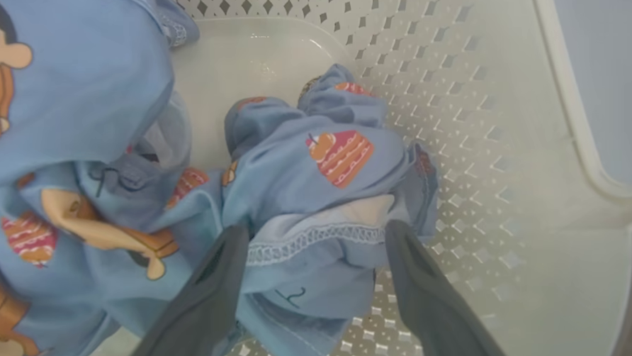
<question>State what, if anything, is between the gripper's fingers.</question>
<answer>Bunched blue printed fabric</answer>
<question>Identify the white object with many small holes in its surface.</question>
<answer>It is a white plastic basket.</answer>
<question>Work out how far the spot at (52, 64) is from the camera's viewpoint. I need it in centimetres.</question>
<answer>10</answer>
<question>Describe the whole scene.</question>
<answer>Crumpled blue fabric printed with cake slices and cartoon figures lies inside a white perforated plastic basket. Two dark gripper fingers reach in from the bottom of the view, on either side of part of the fabric.</answer>
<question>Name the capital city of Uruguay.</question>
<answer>Montevideo</answer>
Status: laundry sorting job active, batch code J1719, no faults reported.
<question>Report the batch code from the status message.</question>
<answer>J1719</answer>
<question>Identify whichever of the basket at (476, 64) and the bunched garment at (328, 163) lies farther from the camera.</question>
<answer>basket</answer>
